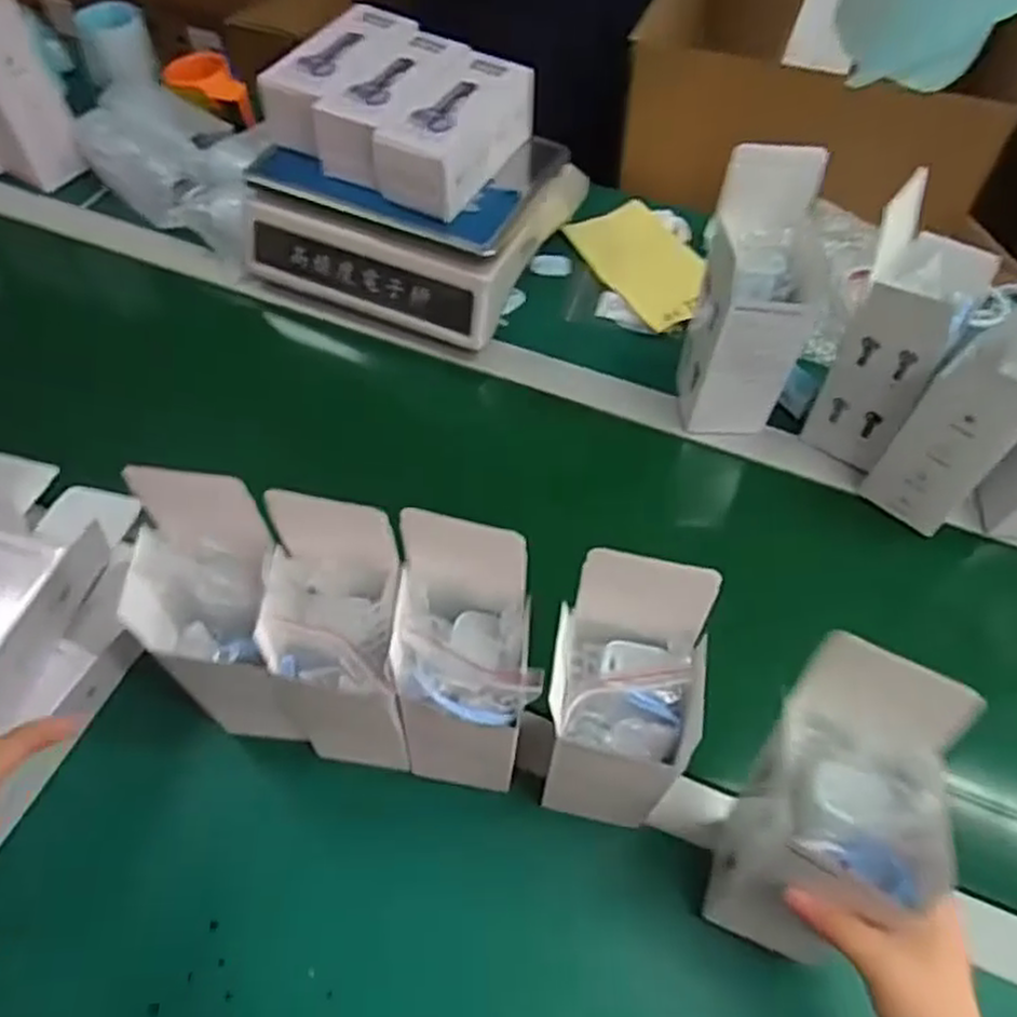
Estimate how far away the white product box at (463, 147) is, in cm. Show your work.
Endpoints: (389, 201), (525, 66)
Physical size ~ 18.5 cm
Size in the image = sqrt((525 - 389)**2 + (201 - 66)**2) = 192 px
Focal length ~ 780 px
Depth = focal length * physical size / size in the image = 780 * 18.5 / 192 = 75.2 cm
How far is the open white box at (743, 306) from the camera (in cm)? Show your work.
Endpoints: (793, 145), (730, 435)
Physical size ~ 25.5 cm
Size in the image = sqrt((793 - 730)**2 + (435 - 145)**2) = 297 px
Depth = focal length * physical size / size in the image = 780 * 25.5 / 297 = 67.0 cm
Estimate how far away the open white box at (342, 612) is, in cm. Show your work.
Endpoints: (322, 499), (335, 761)
Physical size ~ 17.0 cm
Size in the image = sqrt((335 - 322)**2 + (761 - 499)**2) = 262 px
Depth = focal length * physical size / size in the image = 780 * 17.0 / 262 = 50.6 cm
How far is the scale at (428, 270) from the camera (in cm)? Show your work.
Endpoints: (246, 255), (587, 196)
Physical size ~ 37.1 cm
Size in the image = sqrt((587 - 246)**2 + (255 - 196)**2) = 346 px
Depth = focal length * physical size / size in the image = 780 * 37.1 / 346 = 83.6 cm
